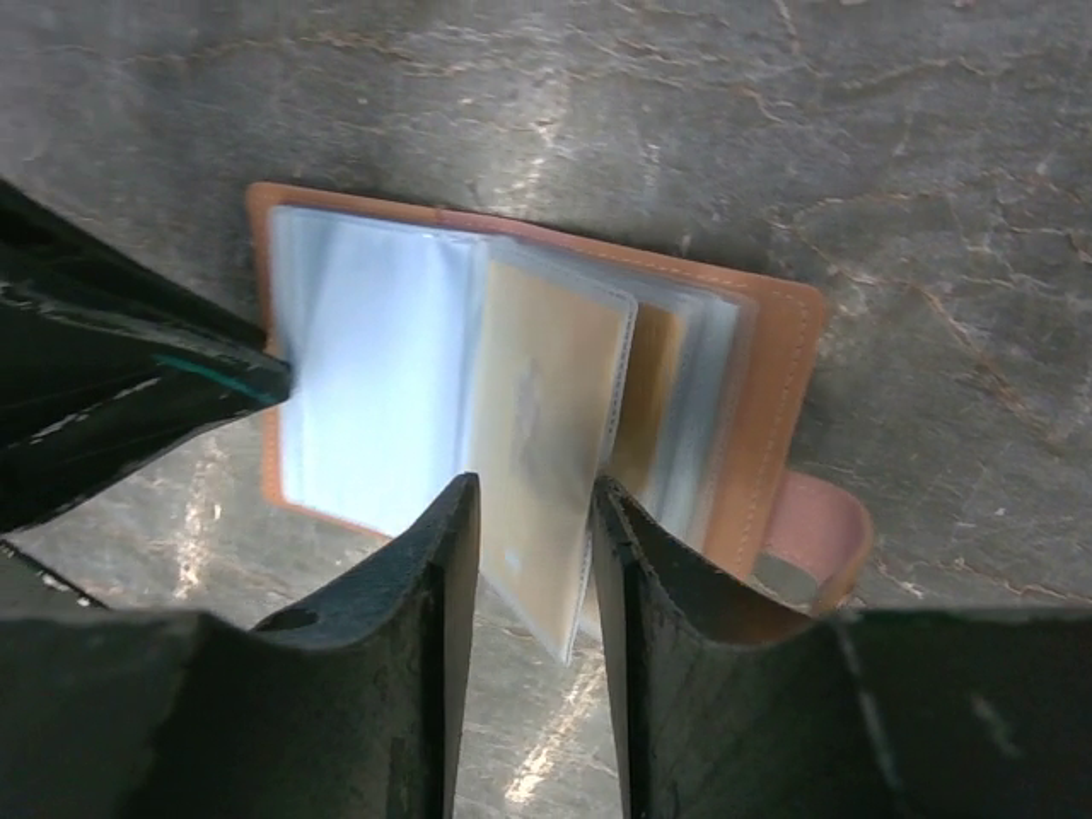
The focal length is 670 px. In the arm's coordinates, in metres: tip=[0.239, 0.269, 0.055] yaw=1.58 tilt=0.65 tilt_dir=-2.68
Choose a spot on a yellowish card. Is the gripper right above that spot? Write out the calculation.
Yellowish card: at (545, 401)
Going straight down, the gripper lands at: (560, 457)
Gap right in the image ≈ -0.005 m
Gap up in the image ≈ 0.013 m
Image right, in the arm's axes = (cos(yaw), sin(yaw)) = (cos(1.58), sin(1.58)) = (-0.009, 1.000)
Image up, in the arm's axes = (-sin(yaw), cos(yaw)) = (-1.000, -0.009)
Move = gap right · image right + gap up · image up = -0.005 · (-0.009, 1.000) + 0.013 · (-1.000, -0.009) = (-0.013, -0.005) m
Target = tip + move = (0.239, 0.269) + (-0.013, -0.005) = (0.226, 0.264) m
Distance to move = √((-0.013)² + (-0.005)²) = 0.014 m
Lined up (within 0.02 m)? 0.014 < 0.02, so yes
